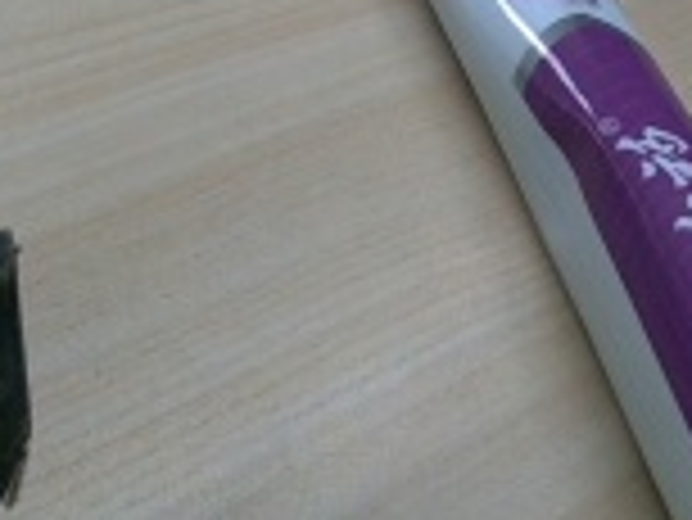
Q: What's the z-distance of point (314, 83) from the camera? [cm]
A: around 18.6cm
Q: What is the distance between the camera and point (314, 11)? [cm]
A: around 19.9cm
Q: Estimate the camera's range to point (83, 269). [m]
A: around 0.153m
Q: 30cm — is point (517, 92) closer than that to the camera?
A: yes
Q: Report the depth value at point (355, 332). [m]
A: around 0.156m
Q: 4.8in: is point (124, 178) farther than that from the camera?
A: yes
